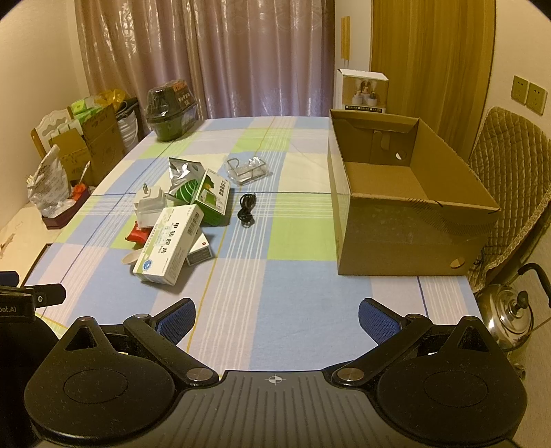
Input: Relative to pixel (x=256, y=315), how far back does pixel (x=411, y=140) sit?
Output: 19.7 cm
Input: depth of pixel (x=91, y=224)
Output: 46.4 cm
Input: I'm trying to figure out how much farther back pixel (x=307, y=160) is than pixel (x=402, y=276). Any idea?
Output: 25.6 cm
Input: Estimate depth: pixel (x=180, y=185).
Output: 45.3 cm
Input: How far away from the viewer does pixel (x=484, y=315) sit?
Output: 47.7 cm
